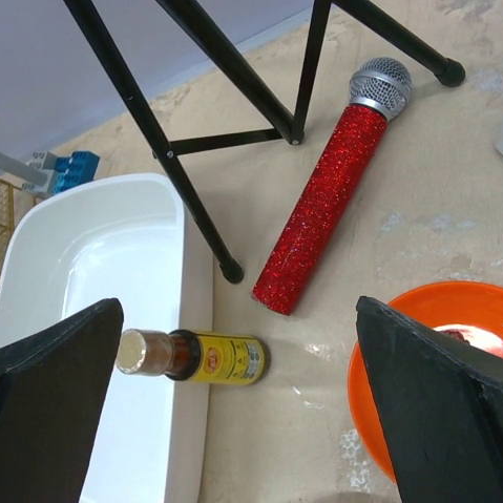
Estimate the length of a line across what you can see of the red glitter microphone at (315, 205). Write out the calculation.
Physical size ≈ 22.3 cm
Edge pixels: (262, 303), (395, 61)
Size in the image = √((395 − 262)² + (303 − 61)²) = 276 px
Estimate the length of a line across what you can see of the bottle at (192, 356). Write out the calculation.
Physical size ≈ 3.3 cm
Edge pixels: (191, 380), (194, 332)
Size in the image = √((194 − 191)² + (380 − 332)²) = 48 px
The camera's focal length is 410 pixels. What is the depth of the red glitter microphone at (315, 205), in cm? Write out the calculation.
Depth = focal length × physical size / size in the image = 410 × 22.3 / 276 = 33.1 cm
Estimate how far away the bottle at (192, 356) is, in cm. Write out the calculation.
Depth = focal length × physical size / size in the image = 410 × 3.3 / 48 = 28.2 cm
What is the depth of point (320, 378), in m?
0.340
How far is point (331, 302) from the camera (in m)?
0.352
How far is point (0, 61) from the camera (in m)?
0.531
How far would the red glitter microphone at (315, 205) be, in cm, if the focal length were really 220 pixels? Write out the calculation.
Depth = focal length × physical size / size in the image = 220 × 22.3 / 276 = 17.8 cm
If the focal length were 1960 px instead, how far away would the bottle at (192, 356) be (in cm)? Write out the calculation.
Depth = focal length × physical size / size in the image = 1960 × 3.3 / 48 = 134.8 cm
